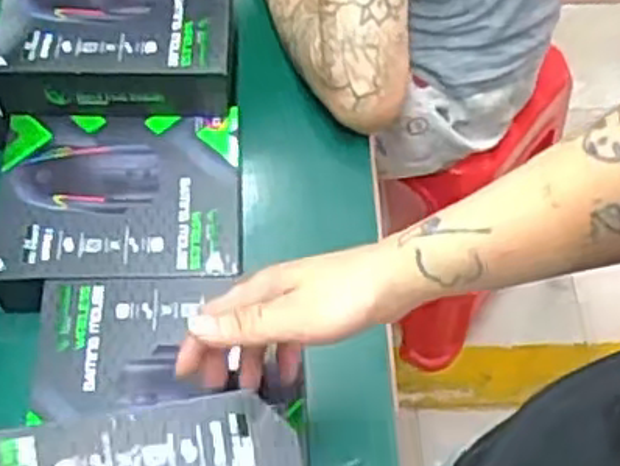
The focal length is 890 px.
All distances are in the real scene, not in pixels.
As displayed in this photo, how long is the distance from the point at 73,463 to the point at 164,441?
0.156ft

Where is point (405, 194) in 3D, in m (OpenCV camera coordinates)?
(0.119, -0.048, 1.120)

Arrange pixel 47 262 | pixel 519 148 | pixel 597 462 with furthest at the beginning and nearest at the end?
pixel 519 148
pixel 47 262
pixel 597 462

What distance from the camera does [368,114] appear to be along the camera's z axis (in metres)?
0.74

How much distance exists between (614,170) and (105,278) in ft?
1.15

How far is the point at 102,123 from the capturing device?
0.70 metres

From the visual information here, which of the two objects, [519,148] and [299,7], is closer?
[299,7]

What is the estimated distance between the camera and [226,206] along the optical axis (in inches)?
26.05

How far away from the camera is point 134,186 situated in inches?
26.43

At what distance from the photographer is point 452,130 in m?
1.03

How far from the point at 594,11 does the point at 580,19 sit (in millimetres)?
37

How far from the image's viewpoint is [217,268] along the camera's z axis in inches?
25.25

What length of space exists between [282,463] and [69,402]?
0.564 feet

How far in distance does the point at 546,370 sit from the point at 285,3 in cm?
87.2

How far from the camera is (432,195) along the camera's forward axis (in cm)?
112.4

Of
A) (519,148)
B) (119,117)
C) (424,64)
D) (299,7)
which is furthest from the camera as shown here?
(519,148)

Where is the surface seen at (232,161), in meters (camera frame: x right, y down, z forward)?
(-0.060, -0.056, 0.696)

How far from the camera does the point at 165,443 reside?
46.7 centimetres

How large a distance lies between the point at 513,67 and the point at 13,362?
0.63 metres

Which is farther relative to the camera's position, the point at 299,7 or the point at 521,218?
the point at 299,7

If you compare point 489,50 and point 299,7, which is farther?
point 489,50

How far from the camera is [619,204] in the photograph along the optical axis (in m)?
0.45

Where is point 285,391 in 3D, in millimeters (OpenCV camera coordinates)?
(-16, 102, 575)
